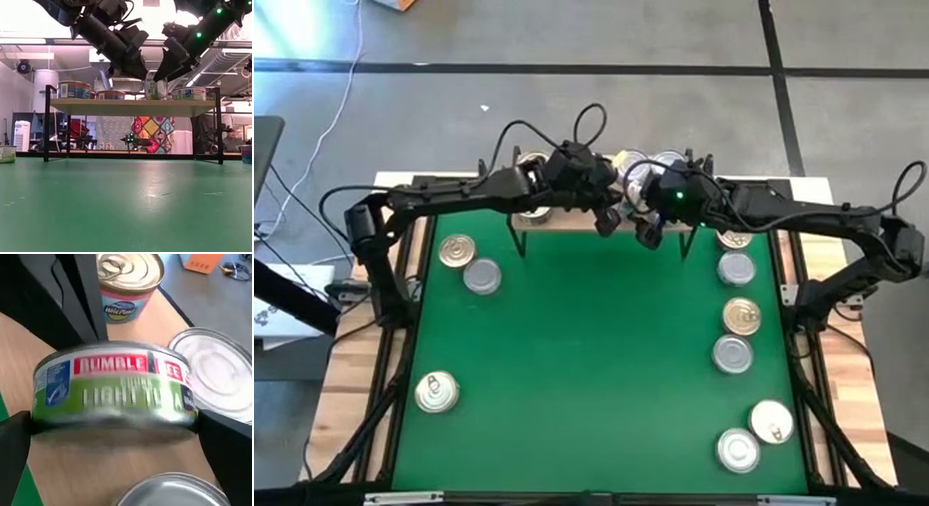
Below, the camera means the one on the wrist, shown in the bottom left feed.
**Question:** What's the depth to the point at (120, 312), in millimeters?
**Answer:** 209 mm.

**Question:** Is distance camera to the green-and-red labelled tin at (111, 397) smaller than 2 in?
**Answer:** No.

